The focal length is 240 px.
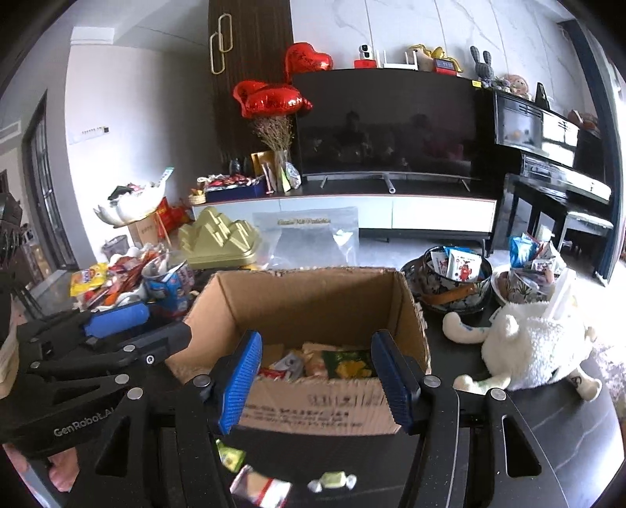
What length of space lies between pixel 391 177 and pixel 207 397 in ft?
5.339

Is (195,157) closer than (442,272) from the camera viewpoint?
No

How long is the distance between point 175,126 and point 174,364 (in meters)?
3.209

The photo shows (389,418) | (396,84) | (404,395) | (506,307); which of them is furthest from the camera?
(396,84)

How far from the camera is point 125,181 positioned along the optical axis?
1.729 m

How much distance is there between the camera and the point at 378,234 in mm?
1374

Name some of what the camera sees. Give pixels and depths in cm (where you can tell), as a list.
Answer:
- open cardboard box (313, 305): 31.1 cm
- wrapped candy (333, 481)
- white plush toy (528, 352)
- green packet (231, 457): 20.9 cm

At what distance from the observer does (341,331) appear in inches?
13.18

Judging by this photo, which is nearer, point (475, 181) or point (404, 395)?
point (404, 395)

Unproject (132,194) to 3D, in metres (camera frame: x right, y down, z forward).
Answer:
(-0.391, -0.158, 0.381)

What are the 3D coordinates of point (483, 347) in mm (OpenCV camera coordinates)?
(265, 125, 302)

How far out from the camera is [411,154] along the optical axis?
4.378ft

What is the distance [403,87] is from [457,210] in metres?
0.820

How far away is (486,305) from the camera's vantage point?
1.249 feet

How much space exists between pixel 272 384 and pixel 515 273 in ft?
1.579

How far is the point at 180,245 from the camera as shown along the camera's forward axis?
46.7 cm

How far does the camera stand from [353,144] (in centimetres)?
136.8

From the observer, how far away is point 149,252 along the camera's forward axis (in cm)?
50.8
